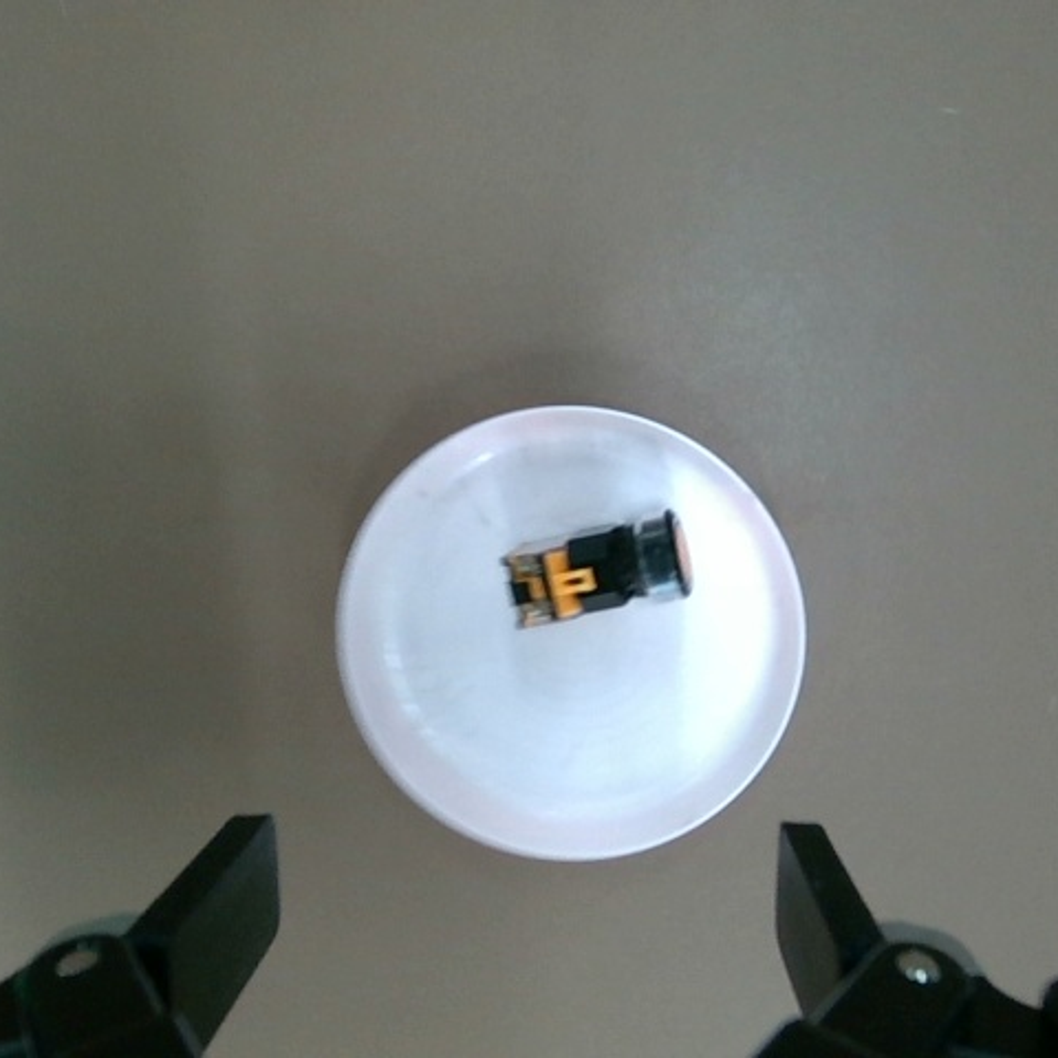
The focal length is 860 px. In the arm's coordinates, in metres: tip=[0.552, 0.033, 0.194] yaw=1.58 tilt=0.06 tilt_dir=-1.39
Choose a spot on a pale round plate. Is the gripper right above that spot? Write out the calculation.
Pale round plate: pixel (589, 737)
Where the gripper would land: (589, 618)
Offset right in the picture ≈ 0.000 m
Offset up in the picture ≈ -0.051 m
Picture right, in the arm's axes = (cos(yaw), sin(yaw)) = (cos(1.58), sin(1.58)) = (-0.009, 1.000)
Picture up, in the arm's axes = (-sin(yaw), cos(yaw)) = (-1.000, -0.009)
Move = offset right × picture right + offset up × picture up = 0.000 × (-0.009, 1.000) + (-0.051) × (-1.000, -0.009) = (0.051, 0.000) m
Goal = tip + move = (0.552, 0.033) + (0.051, 0.000) = (0.603, 0.033) m
Length of the move = √(0.051² + 0.000²) = 0.051 m
Lined up (within 0.02 m)? 0.051 ≥ 0.02, so no
